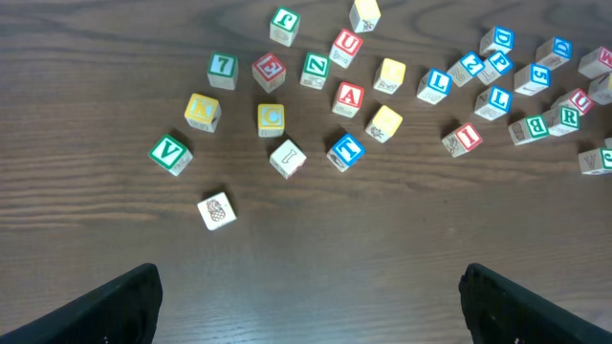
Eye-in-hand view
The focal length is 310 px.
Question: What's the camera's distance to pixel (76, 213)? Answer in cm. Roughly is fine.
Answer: About 33 cm from the camera.

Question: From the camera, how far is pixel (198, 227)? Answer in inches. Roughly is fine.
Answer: Approximately 14 in.

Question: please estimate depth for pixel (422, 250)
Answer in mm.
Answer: Close to 383 mm.

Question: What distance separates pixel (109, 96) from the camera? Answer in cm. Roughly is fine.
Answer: 36 cm or so.

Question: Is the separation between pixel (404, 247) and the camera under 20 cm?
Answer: nope

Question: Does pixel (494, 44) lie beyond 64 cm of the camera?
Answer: nope

